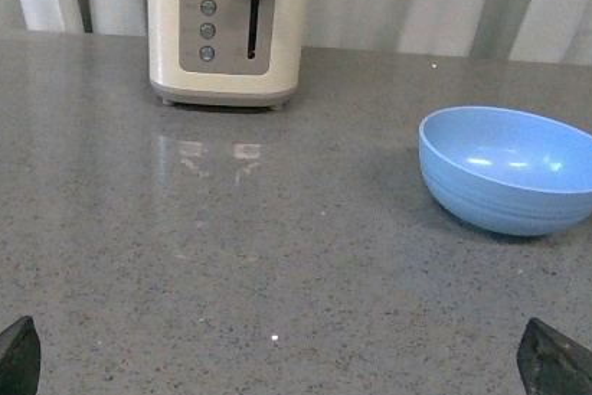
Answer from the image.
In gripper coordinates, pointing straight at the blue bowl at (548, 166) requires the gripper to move down.
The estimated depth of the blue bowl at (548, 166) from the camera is 0.44 meters.
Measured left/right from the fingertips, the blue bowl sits 0.25 meters right.
